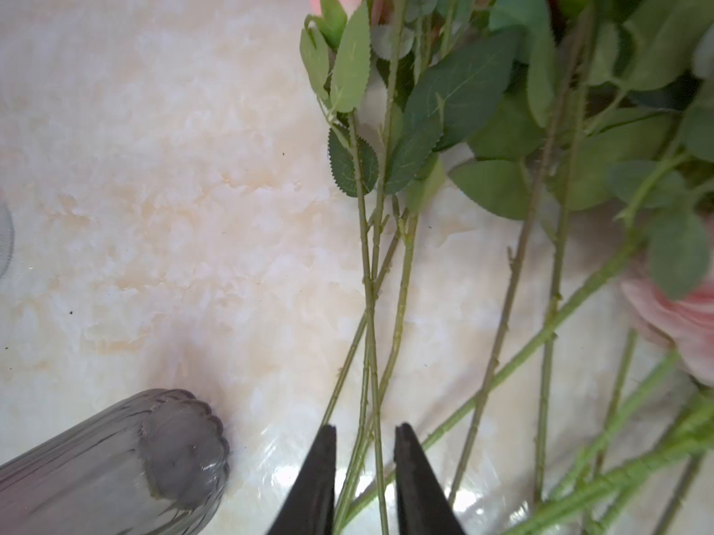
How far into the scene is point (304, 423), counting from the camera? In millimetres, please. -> 214 mm.
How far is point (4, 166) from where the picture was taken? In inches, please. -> The camera is 12.6 in from point (4, 166).
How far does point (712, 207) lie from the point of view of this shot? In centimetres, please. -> Somewhere near 11.8 cm.
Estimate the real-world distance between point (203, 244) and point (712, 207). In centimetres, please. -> 29.4 cm or so.
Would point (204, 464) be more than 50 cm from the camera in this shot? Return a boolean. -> False
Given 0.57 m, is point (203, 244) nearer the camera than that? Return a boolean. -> True
